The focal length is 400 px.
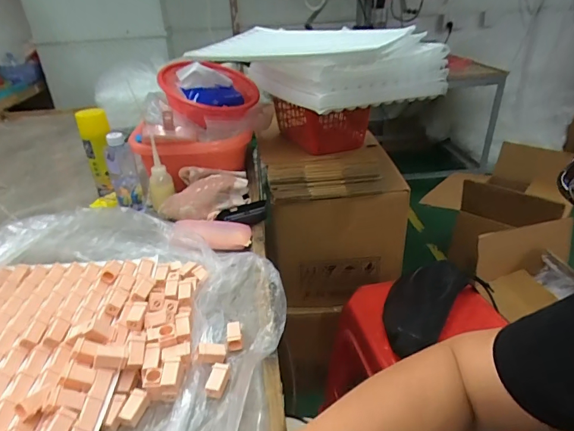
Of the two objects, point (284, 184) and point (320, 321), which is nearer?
point (284, 184)

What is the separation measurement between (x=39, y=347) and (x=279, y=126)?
73.3 cm

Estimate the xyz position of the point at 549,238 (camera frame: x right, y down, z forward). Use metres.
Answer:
(0.740, 0.065, 1.126)

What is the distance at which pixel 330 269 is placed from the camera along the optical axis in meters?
1.001

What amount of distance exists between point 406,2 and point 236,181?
1.647 metres

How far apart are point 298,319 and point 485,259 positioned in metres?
0.543

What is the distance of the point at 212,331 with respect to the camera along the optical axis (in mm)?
563

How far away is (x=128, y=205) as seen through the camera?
0.882 m

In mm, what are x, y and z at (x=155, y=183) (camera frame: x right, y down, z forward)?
(-284, -69, 859)

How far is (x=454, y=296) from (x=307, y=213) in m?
0.348

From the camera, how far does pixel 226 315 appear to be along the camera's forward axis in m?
0.594

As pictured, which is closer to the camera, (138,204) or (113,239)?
(113,239)

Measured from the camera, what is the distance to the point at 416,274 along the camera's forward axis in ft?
2.591

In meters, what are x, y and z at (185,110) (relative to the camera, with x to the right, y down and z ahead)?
(-0.215, -0.223, 0.844)

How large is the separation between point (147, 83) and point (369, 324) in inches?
36.80

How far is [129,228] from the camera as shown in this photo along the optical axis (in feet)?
2.295

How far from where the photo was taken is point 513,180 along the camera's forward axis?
1548mm

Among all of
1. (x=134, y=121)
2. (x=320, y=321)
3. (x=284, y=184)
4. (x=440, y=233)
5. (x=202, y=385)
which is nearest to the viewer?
(x=202, y=385)

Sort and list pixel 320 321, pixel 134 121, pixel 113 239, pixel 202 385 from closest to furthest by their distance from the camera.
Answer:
1. pixel 202 385
2. pixel 113 239
3. pixel 320 321
4. pixel 134 121

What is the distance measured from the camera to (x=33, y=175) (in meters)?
1.077

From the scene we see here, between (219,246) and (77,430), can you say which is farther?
(219,246)

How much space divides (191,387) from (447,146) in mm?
2241

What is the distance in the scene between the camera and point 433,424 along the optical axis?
315 millimetres
